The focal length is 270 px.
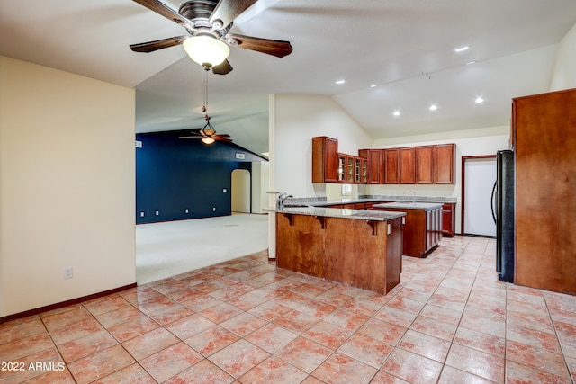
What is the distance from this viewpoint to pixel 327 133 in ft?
19.5

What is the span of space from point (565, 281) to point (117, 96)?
5.59m

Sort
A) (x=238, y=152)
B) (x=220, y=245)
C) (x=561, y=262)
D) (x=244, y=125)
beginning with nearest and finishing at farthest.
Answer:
(x=561, y=262) → (x=220, y=245) → (x=244, y=125) → (x=238, y=152)

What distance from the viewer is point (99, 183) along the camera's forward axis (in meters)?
3.12

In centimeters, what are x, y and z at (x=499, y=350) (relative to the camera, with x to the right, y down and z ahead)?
(160, 120, 207)

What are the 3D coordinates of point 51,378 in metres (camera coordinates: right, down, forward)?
(-1.56, 1.23, 1.80)

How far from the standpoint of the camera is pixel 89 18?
6.94 ft

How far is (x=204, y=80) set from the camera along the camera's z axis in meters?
3.91

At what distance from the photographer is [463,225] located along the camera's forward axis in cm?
667

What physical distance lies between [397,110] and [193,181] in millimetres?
7361

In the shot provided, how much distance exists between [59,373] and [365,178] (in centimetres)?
696

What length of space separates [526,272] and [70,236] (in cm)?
525

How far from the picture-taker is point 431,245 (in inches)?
192

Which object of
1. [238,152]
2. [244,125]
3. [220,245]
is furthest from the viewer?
[238,152]

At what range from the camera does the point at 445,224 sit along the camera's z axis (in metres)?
6.48

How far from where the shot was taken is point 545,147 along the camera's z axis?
10.4ft

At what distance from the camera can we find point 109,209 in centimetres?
320

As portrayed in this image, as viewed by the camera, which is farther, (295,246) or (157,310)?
(295,246)

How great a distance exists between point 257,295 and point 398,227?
190 cm

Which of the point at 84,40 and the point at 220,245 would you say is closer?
the point at 84,40

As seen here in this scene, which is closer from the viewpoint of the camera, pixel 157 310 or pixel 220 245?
pixel 157 310

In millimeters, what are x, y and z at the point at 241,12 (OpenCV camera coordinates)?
(-276, -1072, 1628)

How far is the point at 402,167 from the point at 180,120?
5.85m
